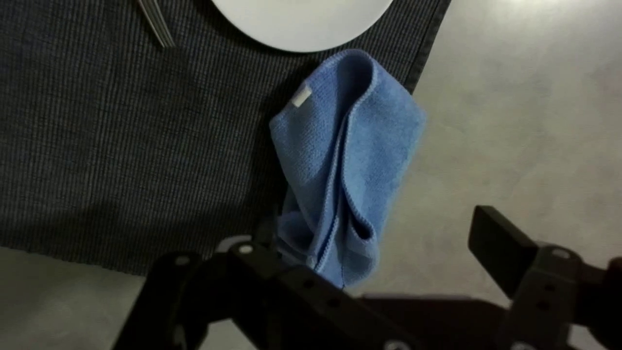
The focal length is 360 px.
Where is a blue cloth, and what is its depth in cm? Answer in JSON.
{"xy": [344, 136], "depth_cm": 23.1}
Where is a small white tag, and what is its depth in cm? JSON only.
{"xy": [303, 95], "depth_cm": 22.6}
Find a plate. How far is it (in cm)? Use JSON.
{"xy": [299, 26], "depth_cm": 23.2}
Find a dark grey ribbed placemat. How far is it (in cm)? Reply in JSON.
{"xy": [141, 176], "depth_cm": 26.1}
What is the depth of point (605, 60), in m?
0.281
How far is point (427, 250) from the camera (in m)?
0.316
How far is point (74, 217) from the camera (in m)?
0.265
